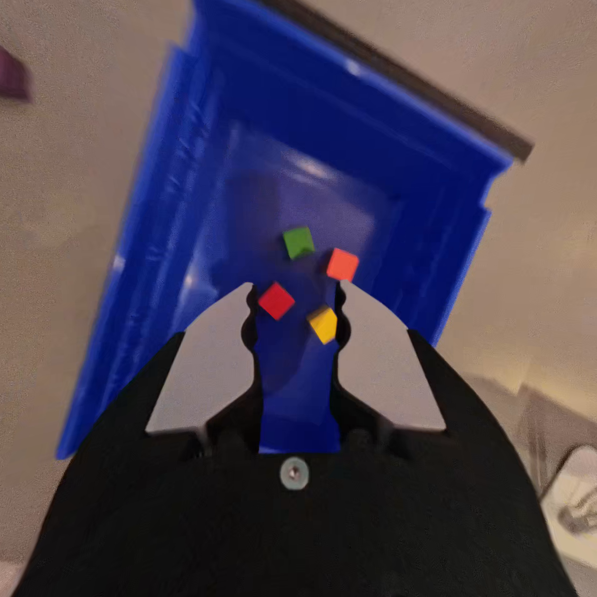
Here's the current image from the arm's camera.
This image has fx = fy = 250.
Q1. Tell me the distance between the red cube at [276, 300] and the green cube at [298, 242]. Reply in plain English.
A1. They're about 0.057 m apart.

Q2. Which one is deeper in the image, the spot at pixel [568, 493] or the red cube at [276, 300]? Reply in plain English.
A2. The spot at pixel [568, 493], I'd say.

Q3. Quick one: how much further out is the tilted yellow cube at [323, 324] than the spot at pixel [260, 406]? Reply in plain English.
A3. The tilted yellow cube at [323, 324] sits 0.163 m further back.

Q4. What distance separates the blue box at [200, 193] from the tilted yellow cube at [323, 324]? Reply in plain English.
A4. Best guess: 0.158 m.

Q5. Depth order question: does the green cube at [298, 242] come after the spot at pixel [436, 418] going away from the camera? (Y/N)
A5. Y

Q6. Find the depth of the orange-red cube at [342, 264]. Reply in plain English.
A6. 0.237 m from the camera.

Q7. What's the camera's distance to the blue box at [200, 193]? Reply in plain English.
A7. That's 0.209 m.

